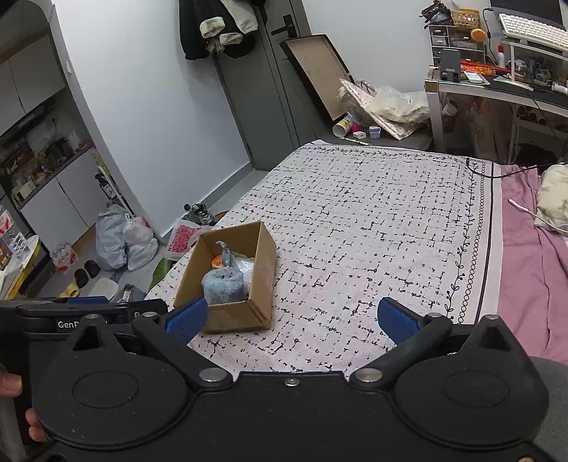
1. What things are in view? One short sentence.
An open cardboard box with bagged items, a patterned cover, a desk with a keyboard, hanging clothes, plastic bags and a grey door are in view.
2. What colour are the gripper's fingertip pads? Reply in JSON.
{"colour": "blue"}
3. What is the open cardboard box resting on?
A white cover with a small dark pattern
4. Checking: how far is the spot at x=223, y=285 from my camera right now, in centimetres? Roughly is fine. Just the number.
44
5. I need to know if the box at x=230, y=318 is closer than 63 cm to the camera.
yep
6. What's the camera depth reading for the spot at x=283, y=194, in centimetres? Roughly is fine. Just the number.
74
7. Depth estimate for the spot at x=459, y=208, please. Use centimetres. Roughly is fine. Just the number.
50
